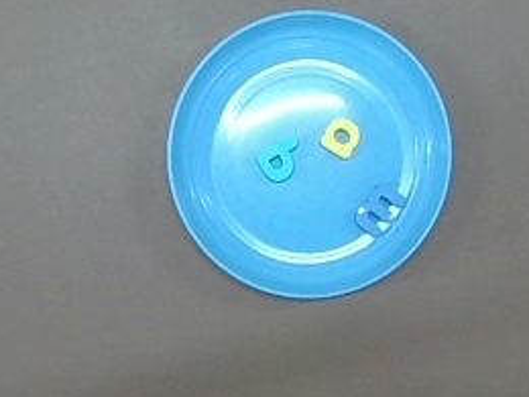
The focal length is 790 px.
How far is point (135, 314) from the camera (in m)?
0.582
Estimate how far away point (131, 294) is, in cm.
58.0
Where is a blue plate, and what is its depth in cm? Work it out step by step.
Pixel: (230, 222)
Edge pixels: (209, 53), (411, 256)
Size in pixels = sqrt((411 - 209)^2 + (256 - 53)^2) = 286 px
Actual size: about 20.0 cm
Depth = focal length * actual size / size in pixels = 790 * 20.0 / 286 = 55.2 cm
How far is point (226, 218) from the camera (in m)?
0.565
